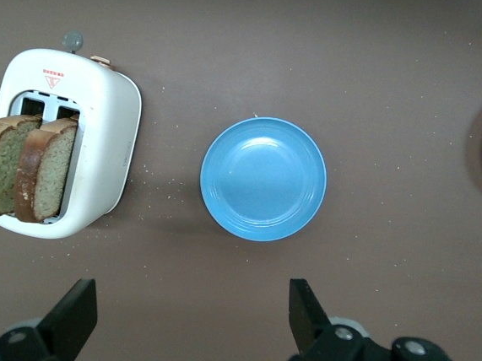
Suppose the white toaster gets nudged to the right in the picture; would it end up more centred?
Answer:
yes
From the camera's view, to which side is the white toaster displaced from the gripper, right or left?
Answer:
left
